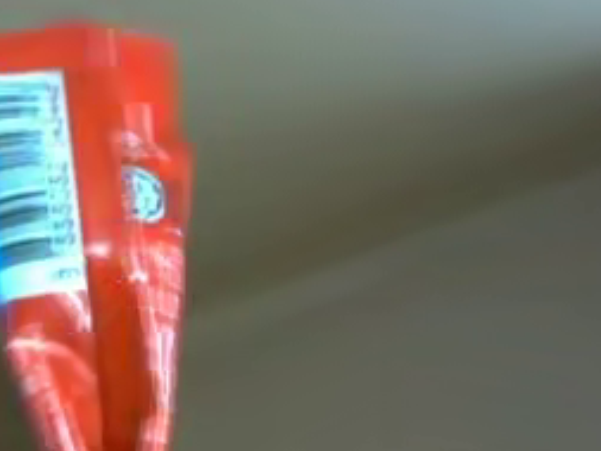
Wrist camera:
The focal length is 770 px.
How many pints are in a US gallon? There are 8 pints in a US gallon.
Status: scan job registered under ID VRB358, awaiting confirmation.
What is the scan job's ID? The scan job's ID is VRB358.
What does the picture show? A shiny red packet with a barcode is at the left, in front of a blurry grey-brown background.
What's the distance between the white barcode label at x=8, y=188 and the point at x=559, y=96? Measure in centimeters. 50.9 cm.
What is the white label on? The white label is on the red packet.
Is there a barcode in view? Yes, there is one.
